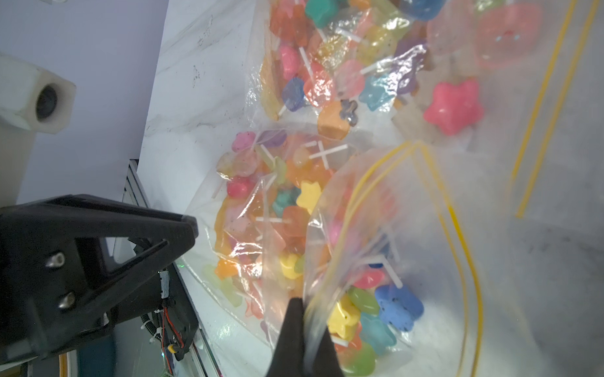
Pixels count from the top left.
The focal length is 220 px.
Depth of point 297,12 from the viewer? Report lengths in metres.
0.155 metres
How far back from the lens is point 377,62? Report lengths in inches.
5.0 inches
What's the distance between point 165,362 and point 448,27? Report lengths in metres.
0.420 metres
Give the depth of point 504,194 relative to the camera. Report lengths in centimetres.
9.7 centimetres
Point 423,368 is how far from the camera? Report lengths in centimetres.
11.9 centimetres
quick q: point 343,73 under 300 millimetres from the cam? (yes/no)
yes
